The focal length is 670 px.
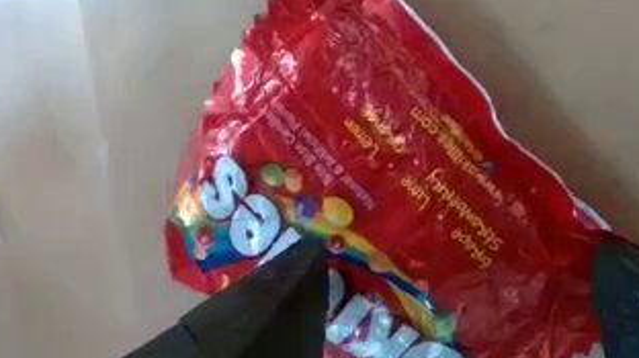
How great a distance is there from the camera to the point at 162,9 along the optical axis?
139 millimetres

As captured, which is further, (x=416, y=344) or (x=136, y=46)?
(x=136, y=46)

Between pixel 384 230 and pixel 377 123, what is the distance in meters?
0.017

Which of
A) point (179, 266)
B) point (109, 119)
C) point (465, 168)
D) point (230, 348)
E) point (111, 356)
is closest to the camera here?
point (230, 348)

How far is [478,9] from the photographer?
0.106 m

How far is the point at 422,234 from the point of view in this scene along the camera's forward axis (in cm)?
10.4

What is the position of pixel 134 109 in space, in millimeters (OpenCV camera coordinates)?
(-39, -15, 150)

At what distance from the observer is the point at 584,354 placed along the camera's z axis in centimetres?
10.5

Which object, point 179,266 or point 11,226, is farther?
point 11,226

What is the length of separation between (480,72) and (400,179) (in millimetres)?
23

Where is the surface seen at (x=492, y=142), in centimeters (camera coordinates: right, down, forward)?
(2.7, -0.6, 10.0)

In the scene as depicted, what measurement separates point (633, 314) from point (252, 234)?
63mm

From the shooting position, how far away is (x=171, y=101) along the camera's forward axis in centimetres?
14.4

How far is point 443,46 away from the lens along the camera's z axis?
0.101 meters

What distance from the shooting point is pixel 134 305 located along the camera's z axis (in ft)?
0.543

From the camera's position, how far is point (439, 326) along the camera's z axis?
0.107 m

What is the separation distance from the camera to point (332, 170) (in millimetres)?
107

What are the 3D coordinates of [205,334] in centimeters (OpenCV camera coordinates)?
(-1.2, 1.7, 7.3)

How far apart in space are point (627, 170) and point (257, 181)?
61 mm

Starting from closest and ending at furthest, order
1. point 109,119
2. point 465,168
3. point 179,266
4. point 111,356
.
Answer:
1. point 465,168
2. point 179,266
3. point 109,119
4. point 111,356

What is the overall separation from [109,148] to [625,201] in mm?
111

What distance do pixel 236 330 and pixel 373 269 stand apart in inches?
1.53

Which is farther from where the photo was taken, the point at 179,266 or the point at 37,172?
the point at 37,172
